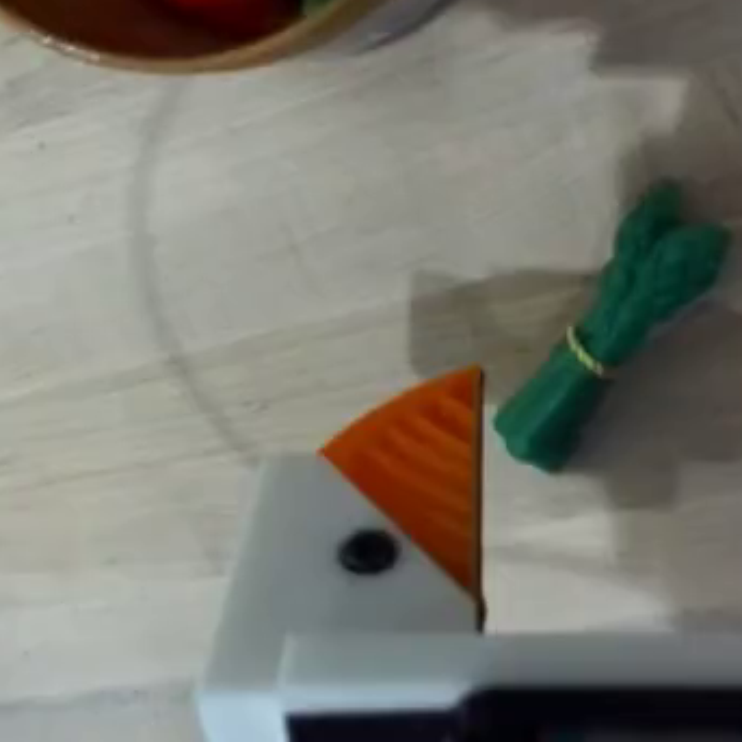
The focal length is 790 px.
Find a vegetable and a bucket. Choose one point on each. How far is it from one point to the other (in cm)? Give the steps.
Vegetable: at (613, 325), depth ≈ 23.7 cm
Bucket: at (200, 7), depth ≈ 20.8 cm
Difference in the image plane ≈ 14.1 cm
Depth difference = 23.7 − 20.8 = 2.9 cm
Total distance = √(difference in the image plane² + depth difference²) = √(14.1² + 2.9²) = 14.4 cm
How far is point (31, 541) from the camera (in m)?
0.336
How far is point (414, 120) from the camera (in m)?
0.253
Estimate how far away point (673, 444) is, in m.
0.269
